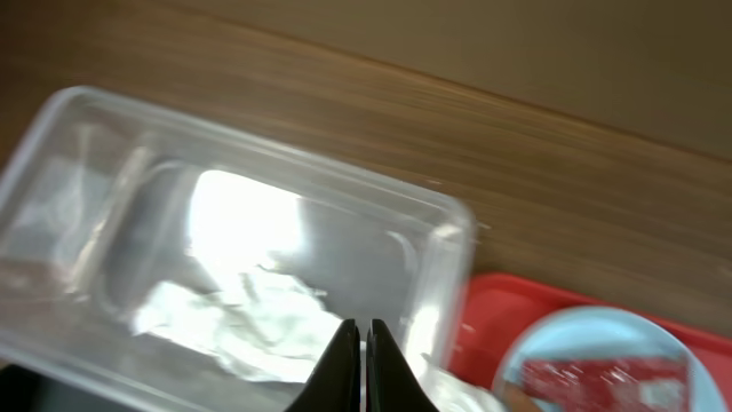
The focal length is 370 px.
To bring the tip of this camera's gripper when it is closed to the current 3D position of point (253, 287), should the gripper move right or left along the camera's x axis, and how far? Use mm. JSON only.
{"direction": "left", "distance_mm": 98}

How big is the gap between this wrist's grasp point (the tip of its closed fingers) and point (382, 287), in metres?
0.240

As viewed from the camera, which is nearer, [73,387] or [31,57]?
[73,387]

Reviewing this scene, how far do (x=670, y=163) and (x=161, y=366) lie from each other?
1.665 ft

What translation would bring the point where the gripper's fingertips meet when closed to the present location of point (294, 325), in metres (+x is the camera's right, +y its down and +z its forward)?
(-0.060, 0.066, 0.218)

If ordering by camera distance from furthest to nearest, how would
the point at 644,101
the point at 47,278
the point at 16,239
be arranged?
the point at 644,101
the point at 47,278
the point at 16,239

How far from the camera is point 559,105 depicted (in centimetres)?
36.8

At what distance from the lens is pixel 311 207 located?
35.0 centimetres

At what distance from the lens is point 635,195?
34.7cm

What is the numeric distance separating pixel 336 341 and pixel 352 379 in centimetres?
1.4

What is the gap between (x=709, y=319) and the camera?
0.321 metres

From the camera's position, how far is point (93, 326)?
33.0cm

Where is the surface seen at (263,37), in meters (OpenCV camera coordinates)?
(-0.110, -0.182, 0.394)

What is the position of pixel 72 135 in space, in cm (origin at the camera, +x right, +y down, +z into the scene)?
(-23.0, -5.6, 28.7)

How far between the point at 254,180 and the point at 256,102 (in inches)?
3.31

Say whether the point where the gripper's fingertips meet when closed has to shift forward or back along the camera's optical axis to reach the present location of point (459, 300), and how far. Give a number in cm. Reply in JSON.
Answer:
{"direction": "forward", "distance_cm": 22.6}

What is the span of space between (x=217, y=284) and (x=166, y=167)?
0.416 ft

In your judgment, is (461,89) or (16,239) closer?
(16,239)

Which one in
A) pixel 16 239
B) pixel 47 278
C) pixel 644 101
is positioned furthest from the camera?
pixel 644 101

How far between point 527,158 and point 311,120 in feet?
0.705

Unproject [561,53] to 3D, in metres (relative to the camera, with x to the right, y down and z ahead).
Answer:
(0.202, -0.160, 0.381)

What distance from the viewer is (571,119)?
1.197 ft

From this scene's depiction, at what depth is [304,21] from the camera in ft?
1.302

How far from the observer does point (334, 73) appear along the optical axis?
383mm

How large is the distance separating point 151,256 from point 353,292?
19.1 centimetres

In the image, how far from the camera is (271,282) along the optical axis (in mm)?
325
